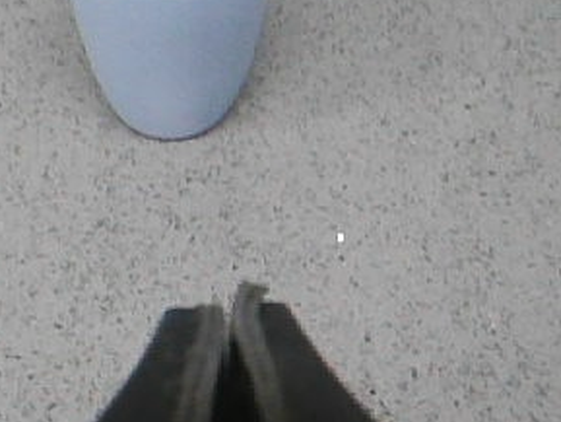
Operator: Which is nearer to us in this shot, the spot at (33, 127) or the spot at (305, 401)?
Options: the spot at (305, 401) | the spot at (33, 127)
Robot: the spot at (305, 401)
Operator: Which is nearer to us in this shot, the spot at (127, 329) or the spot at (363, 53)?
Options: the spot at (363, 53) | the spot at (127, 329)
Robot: the spot at (127, 329)
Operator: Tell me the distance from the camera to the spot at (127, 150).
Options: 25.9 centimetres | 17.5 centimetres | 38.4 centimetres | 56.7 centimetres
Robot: 38.4 centimetres
